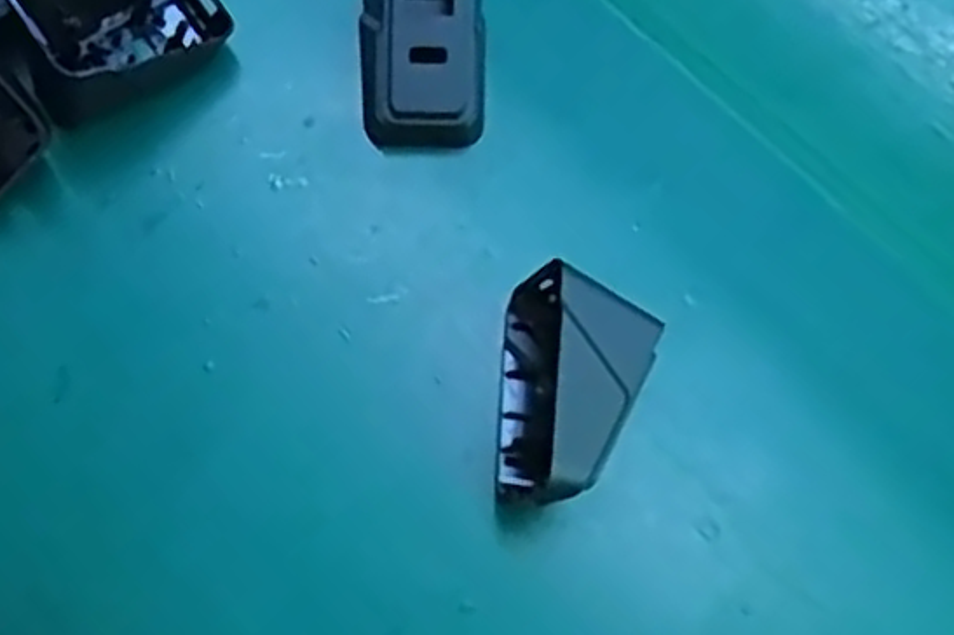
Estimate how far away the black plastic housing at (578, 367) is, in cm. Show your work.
Edges: (603, 285), (498, 500)
Actual size ≈ 7.2 cm
Apparent size = √((603 - 498)² + (500 - 285)²) = 239 px
Focal length ≈ 1110 px
Depth = focal length × actual size / apparent size = 1110 × 7.2 / 239 = 33.4 cm
